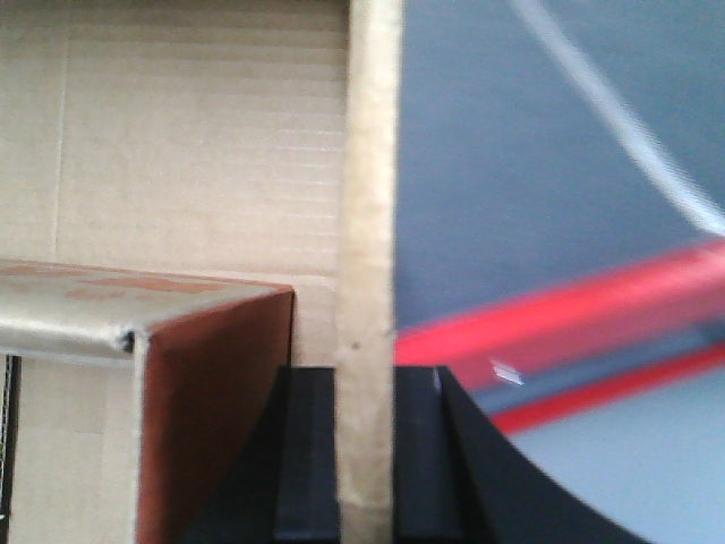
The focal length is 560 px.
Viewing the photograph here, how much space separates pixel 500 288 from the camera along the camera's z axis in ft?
1.770

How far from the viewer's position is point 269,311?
7.43 inches

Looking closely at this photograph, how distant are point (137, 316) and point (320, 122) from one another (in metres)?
0.165

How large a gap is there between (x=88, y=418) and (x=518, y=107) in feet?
1.786

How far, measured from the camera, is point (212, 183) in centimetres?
26.6

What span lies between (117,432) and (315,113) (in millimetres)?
171

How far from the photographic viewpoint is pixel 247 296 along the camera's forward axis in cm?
16.8

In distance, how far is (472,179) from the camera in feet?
1.957

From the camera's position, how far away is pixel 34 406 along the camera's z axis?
10.21 inches

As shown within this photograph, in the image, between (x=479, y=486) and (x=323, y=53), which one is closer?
(x=479, y=486)

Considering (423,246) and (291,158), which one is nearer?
(291,158)

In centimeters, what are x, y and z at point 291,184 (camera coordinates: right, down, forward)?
(-3.3, -3.3, 26.4)

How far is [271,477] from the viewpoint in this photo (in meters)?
0.078

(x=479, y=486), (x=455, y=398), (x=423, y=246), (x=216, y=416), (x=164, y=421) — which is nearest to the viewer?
(x=479, y=486)

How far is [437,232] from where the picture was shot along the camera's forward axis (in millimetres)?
565

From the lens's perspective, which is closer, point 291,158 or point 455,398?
point 455,398

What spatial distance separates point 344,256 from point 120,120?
8.87 inches

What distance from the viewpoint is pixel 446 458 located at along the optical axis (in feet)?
0.278

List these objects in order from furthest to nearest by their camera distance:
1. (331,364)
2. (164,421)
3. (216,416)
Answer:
(331,364), (216,416), (164,421)

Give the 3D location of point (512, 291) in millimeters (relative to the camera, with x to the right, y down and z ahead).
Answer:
(145, 37, 541)

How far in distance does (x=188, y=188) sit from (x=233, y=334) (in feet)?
0.439

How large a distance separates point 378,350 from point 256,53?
215 mm

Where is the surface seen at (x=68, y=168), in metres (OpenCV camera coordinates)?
(-0.141, -0.041, 0.273)
